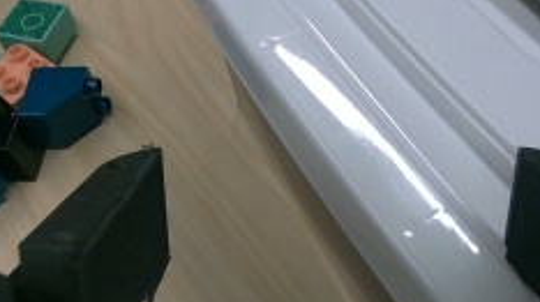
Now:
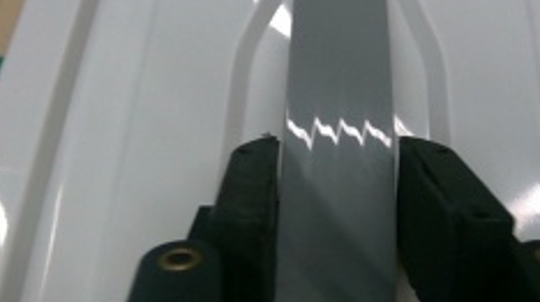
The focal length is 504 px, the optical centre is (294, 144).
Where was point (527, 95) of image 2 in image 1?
[510, 6]
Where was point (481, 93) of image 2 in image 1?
[471, 1]
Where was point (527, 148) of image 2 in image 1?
[508, 41]
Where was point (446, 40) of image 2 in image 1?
out of view
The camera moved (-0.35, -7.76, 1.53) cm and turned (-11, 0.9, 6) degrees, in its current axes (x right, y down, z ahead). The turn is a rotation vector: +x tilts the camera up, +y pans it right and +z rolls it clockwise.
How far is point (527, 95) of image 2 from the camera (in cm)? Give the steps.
Match in image 1: (510, 6)
Lens distortion: small
Corrected for the turn = (510, 6) rotated by (11, -0.9, -6) degrees = (496, -128)
Disparity in y = -128 - 95 = -223 px
Pixels from centre = -128 - 144 = -272 px
Depth = (focal length × move down - pixels from centre × move ahead) / disparity = (504 × (-7.76) - (-272) × 1.53) / (-223) = (-3911.04 - (-416.16)) / (-223) = -3494.88 / (-223) = 15.7 cm
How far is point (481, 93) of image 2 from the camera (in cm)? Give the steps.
Match in image 1: (471, 1)
Lens distortion: small
Corrected for the turn = (471, 1) rotated by (11, -0.9, -6) degrees = (454, -129)
Disparity in y = -129 - 93 = -222 px
Pixels from centre = -129 - 144 = -273 px
Depth = (focal length × move down - pixels from centre × move ahead) / disparity = (504 × (-7.76) - (-273) × 1.53) / (-222) = (-3911.04 - (-417.69)) / (-222) = -3493.35 / (-222) = 15.7 cm
